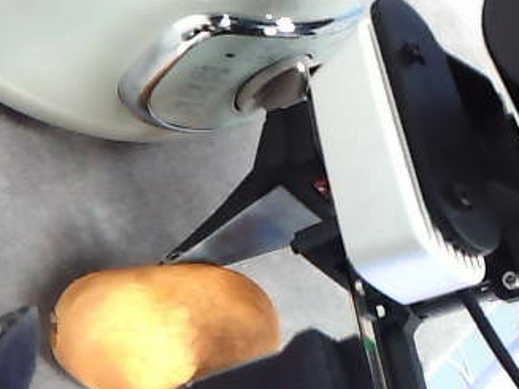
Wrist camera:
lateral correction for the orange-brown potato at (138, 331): Left
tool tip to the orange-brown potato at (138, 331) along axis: 10.5 centimetres
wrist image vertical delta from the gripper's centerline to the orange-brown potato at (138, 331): 6.7 centimetres down
